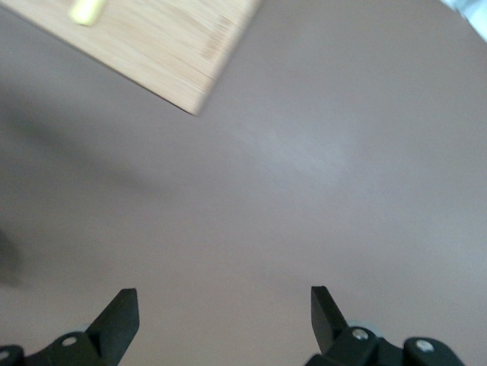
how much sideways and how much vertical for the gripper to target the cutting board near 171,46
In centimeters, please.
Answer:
Left: 9.9 centimeters / up: 23.5 centimeters.
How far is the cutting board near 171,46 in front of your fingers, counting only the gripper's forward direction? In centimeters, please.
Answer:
31.2 centimeters.
